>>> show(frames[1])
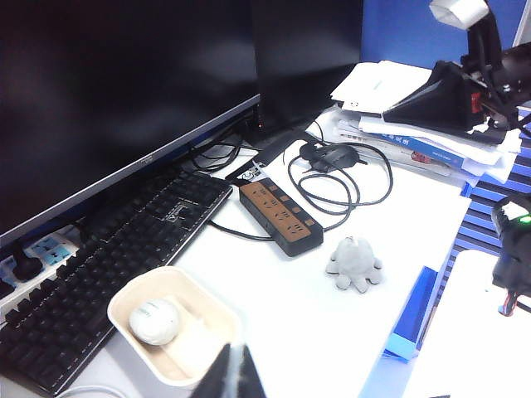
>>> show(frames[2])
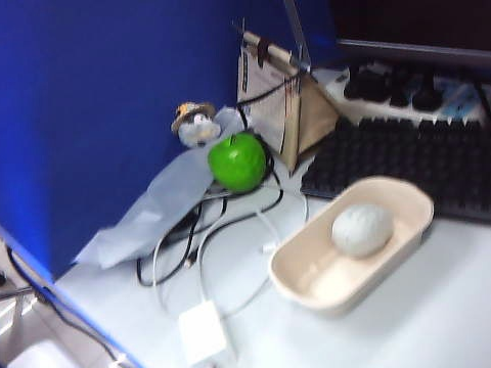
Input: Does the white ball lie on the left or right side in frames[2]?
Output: right
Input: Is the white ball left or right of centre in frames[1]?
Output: left
